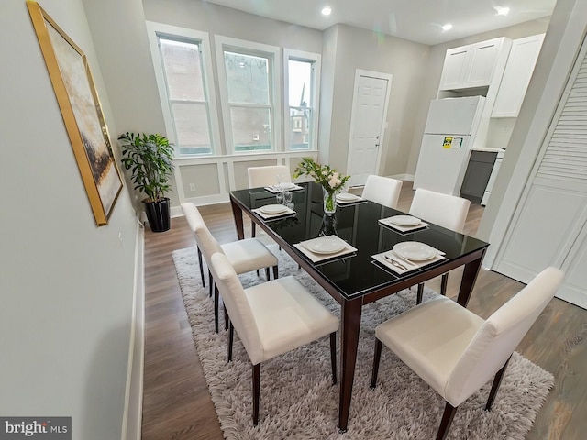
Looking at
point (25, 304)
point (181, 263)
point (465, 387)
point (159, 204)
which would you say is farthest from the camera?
point (159, 204)

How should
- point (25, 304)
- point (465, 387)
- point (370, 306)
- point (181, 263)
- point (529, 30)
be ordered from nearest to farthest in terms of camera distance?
point (25, 304) → point (465, 387) → point (370, 306) → point (181, 263) → point (529, 30)

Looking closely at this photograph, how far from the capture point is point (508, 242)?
7.05 ft

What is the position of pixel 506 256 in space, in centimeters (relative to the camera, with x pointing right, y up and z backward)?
(196, -33, -218)

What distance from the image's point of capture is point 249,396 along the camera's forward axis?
1225 millimetres

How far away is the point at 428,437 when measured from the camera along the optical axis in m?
1.07

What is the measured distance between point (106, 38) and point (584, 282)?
4.89 m

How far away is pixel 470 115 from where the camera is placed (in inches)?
149

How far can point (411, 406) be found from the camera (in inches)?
46.6

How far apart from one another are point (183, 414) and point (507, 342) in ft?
4.66

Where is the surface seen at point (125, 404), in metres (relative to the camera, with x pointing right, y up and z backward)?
(-0.74, -0.81, -1.04)

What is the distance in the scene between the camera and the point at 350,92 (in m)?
4.34

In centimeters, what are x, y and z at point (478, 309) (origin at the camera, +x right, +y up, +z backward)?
(141, -68, -181)

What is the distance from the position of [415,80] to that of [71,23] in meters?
5.57

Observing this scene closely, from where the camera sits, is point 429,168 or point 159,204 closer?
point 159,204

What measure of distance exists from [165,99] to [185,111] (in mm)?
290

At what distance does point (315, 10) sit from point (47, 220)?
4.08 metres

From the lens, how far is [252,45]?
3.51 m

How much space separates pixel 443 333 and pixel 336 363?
1.89 ft

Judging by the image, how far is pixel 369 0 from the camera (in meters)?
3.11

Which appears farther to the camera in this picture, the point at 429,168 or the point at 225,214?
the point at 429,168

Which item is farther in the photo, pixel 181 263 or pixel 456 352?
pixel 181 263

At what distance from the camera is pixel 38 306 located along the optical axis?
1.93 feet
